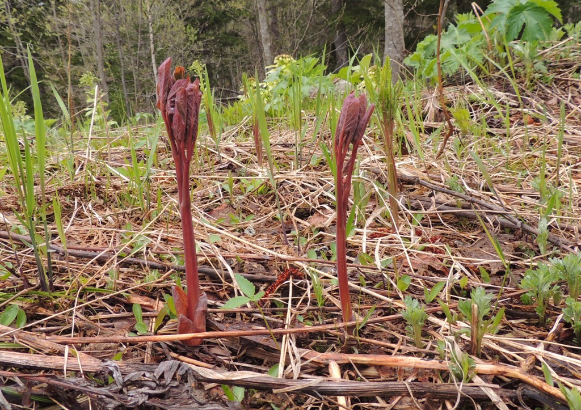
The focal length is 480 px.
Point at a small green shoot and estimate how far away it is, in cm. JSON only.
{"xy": [478, 316], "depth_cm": 39.4}
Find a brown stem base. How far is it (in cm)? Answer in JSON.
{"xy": [193, 320], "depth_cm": 42.1}
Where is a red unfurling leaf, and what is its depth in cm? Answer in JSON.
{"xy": [179, 115], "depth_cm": 38.2}
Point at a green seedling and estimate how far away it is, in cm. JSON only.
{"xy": [386, 121], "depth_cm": 65.3}
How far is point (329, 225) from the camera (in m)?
0.661
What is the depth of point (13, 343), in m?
0.396
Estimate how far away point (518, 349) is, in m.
0.417
